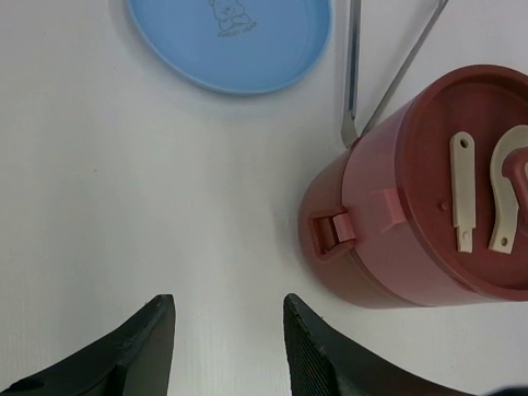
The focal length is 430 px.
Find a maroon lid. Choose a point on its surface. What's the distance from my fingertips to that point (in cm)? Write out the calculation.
Where the fingertips would meet: at (225, 305), depth: about 14.9 cm
Maroon lid: at (483, 101), depth: about 26.4 cm
Ahead = object depth - fingertip depth = 26.4 - 14.9 = 11.5 cm
Right of the fingertips: about 16.2 cm
Down from the fingertips: about -11.2 cm
Total distance = sqrt(ahead^2 + right^2 + down^2) = sqrt(11.5^2 + 16.2^2 + (-11.2)^2) = 22.8 cm
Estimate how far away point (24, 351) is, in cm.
32.4
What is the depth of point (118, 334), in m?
0.106
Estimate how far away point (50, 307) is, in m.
0.334
